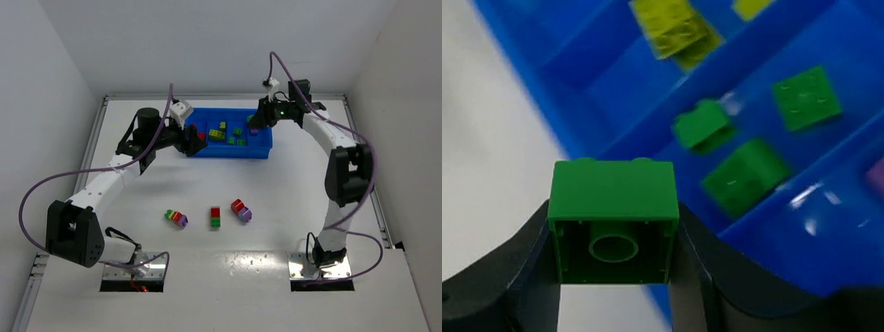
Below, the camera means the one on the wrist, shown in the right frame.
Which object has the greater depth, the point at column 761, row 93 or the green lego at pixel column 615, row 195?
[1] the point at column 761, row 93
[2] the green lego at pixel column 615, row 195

1

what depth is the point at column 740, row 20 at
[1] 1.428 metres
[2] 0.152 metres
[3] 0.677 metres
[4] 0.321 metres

4

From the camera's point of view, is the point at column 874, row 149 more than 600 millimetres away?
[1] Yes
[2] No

2

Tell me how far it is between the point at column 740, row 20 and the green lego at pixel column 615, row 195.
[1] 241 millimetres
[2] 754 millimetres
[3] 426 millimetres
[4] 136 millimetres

1

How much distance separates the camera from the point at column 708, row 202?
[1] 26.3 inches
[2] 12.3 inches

2

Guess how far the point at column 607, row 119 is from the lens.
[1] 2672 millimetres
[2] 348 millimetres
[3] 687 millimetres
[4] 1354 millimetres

2

